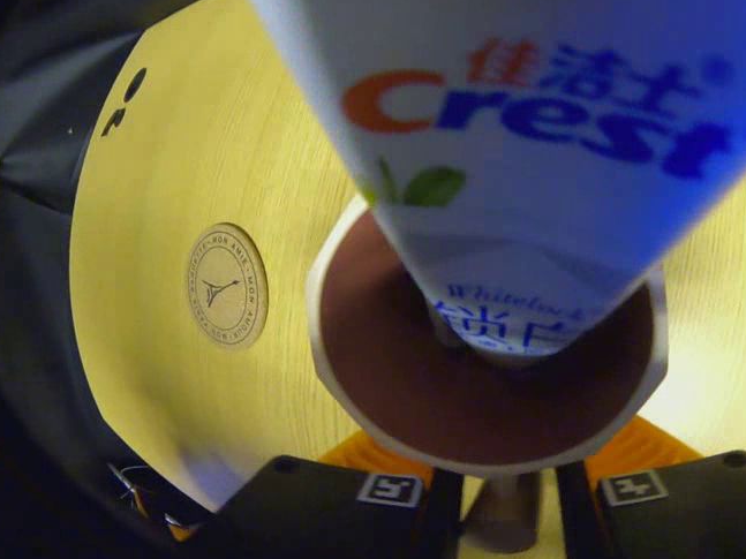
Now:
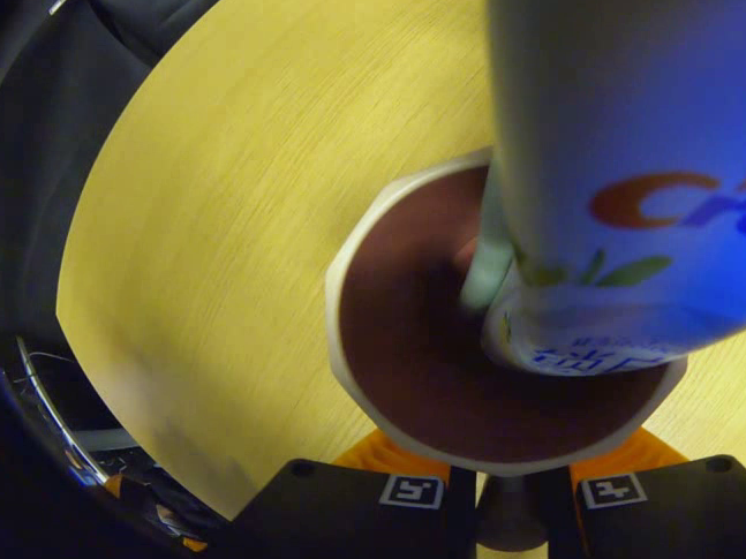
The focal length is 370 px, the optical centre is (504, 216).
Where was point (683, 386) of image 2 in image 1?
hidden
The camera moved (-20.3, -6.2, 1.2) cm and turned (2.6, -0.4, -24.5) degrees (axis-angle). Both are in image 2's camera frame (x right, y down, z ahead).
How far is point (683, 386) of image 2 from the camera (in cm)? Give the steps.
Match in image 1: hidden, so can't triangulate
Depth ~ 16.0 cm
